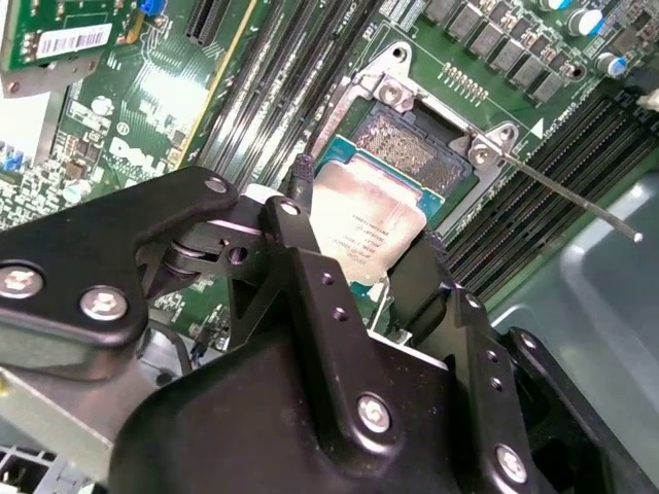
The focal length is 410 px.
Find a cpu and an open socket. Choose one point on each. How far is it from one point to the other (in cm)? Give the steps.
Cpu: pixel (370, 230), depth ≈ 14.7 cm
Open socket: pixel (411, 139), depth ≈ 17.0 cm
Offset in the image plane ≈ 4.3 cm
Depth offset = 17.0 - 14.7 = 2.3 cm
Total distance = √(offset in the image plane² + depth offset²) = √(4.3² + 2.3²) = 4.9 cm
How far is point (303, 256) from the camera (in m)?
0.088
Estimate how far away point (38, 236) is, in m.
0.065
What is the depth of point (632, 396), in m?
0.140
